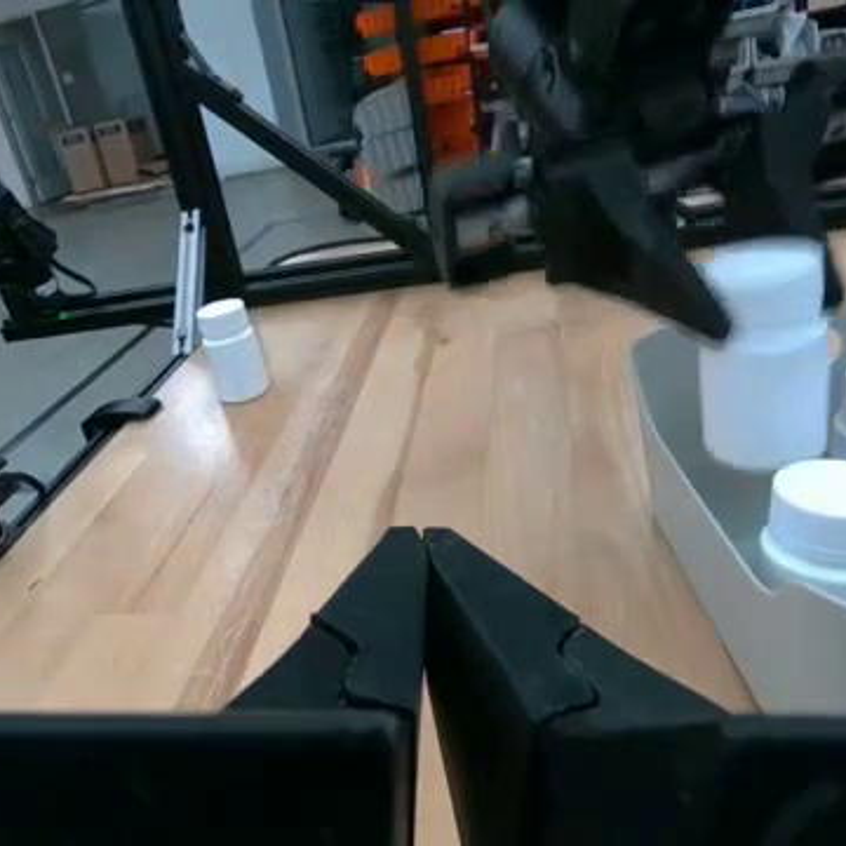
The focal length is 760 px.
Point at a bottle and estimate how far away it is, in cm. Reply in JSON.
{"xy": [764, 374], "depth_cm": 24.8}
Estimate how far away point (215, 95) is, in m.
0.692
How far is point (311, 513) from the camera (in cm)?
41.6
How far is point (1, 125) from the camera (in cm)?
472.3
